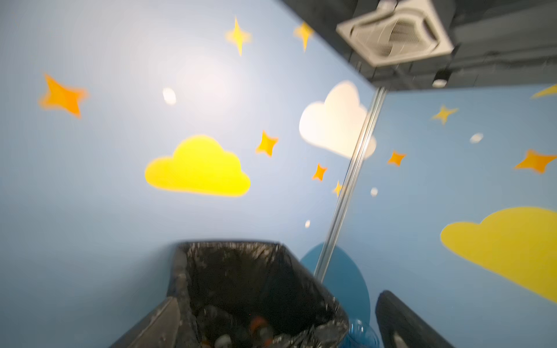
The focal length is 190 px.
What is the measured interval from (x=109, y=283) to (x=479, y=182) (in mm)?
945

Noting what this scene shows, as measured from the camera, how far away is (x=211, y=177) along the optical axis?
0.47m

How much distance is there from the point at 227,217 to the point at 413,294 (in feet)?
2.04

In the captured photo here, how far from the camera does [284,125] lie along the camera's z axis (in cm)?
54.6

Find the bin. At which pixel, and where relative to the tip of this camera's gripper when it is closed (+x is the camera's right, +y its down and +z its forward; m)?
(229, 245), offset (-0.118, 0.089, 0.408)

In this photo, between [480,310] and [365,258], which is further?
[365,258]

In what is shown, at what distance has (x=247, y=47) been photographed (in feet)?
1.39

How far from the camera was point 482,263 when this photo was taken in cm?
50.8

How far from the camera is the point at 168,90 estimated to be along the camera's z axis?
0.37 metres

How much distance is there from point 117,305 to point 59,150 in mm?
339

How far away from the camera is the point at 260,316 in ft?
1.84

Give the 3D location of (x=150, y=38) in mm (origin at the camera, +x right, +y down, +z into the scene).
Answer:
(-214, -238, 333)

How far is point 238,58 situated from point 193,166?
9.49 inches

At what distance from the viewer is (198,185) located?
0.46 m

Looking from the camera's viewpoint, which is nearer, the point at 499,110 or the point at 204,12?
the point at 204,12

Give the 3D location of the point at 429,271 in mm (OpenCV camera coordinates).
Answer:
(466, 238, 590)

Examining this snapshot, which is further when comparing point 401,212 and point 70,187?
point 401,212

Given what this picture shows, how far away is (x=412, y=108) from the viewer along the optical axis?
659 mm
